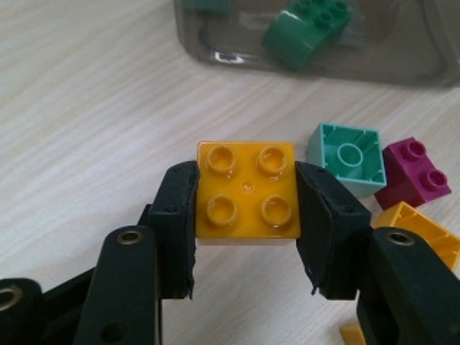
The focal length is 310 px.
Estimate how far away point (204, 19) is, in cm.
21.5
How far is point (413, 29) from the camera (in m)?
0.23
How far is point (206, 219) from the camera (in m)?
0.10
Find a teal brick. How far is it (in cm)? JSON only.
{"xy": [344, 147], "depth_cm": 15.8}
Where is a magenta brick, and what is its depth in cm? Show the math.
Position in the image: (416, 186)
Endpoints: (393, 144), (418, 204)
Apparent span = √((418 − 393)² + (204 − 144)²) = 65 px
True span ≈ 3.0 cm
Distance from the camera = focal length × true span / apparent span = 310 × 3.0 / 65 = 14.3 cm
